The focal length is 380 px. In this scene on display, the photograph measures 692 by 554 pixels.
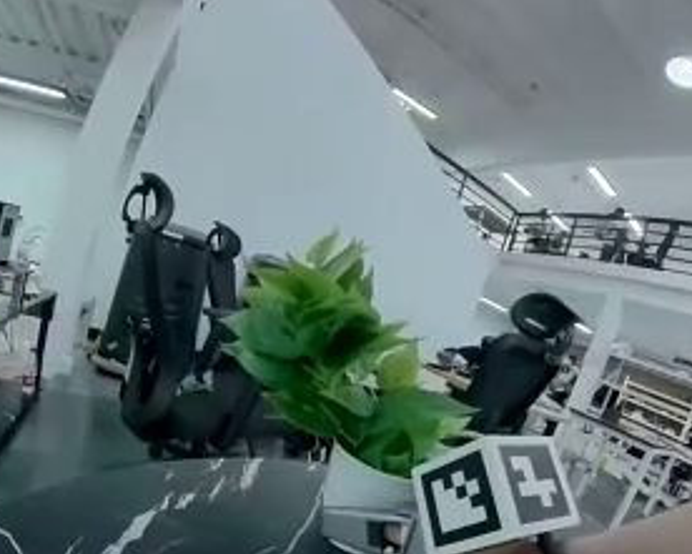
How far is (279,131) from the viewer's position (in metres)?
3.263

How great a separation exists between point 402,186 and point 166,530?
12.802 ft

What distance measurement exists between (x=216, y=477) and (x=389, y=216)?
12.026ft

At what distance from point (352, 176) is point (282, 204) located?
0.734 m

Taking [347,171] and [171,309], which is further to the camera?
[347,171]

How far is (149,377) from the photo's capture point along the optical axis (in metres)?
1.144

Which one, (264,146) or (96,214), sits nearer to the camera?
(96,214)

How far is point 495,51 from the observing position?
571.1cm

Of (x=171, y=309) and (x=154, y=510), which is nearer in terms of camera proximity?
(x=154, y=510)

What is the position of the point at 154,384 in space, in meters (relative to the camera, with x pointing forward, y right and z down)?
(1.101, -0.609, 0.309)

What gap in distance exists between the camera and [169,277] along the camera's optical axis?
7.594ft

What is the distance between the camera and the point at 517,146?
7.134 metres

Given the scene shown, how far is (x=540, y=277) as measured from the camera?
568.5cm

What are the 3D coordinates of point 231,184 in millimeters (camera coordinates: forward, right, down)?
(3108, -906, -761)

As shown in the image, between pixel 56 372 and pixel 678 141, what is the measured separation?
24.676 feet

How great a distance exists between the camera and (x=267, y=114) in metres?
3.205

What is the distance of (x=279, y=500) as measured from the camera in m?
0.345

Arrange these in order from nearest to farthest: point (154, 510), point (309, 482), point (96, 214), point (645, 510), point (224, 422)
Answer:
point (154, 510)
point (309, 482)
point (224, 422)
point (96, 214)
point (645, 510)

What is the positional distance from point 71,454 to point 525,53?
6.988 meters

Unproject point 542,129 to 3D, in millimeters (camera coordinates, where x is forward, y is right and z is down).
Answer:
(6389, 3385, -2801)

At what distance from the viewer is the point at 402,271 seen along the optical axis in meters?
4.017

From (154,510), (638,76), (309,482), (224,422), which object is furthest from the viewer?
(638,76)

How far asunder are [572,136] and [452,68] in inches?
93.03
